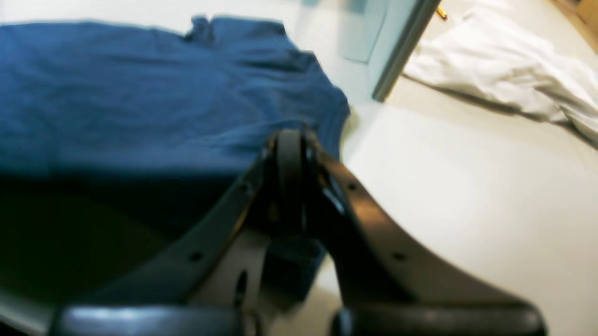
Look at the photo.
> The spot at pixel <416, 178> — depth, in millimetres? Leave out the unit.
346
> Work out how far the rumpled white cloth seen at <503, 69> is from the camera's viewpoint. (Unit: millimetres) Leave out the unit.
454
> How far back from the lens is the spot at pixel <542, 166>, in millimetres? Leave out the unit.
395
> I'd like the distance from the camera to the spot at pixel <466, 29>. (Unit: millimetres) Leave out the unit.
582
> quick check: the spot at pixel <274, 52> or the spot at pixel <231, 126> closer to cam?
spot at pixel <231, 126>
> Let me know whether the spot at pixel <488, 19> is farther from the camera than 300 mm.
yes
